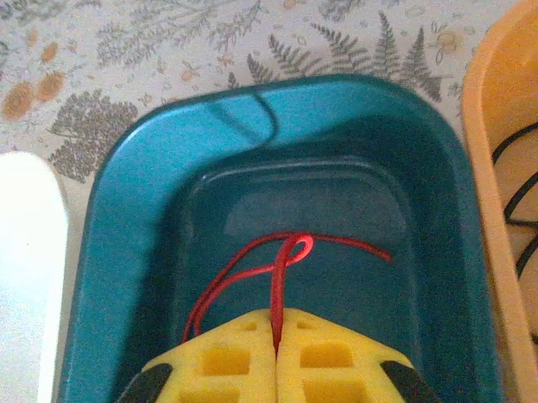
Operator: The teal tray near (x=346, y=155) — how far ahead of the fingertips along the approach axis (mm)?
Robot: Looks like 100 mm.
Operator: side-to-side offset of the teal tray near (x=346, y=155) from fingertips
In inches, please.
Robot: 1.6 in to the right to line up with the teal tray near (x=346, y=155).
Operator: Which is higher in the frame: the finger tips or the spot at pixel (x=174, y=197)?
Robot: The spot at pixel (x=174, y=197) is higher in the frame.
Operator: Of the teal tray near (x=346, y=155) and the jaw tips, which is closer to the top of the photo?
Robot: The teal tray near (x=346, y=155) is nearer the top of the photo than the jaw tips.
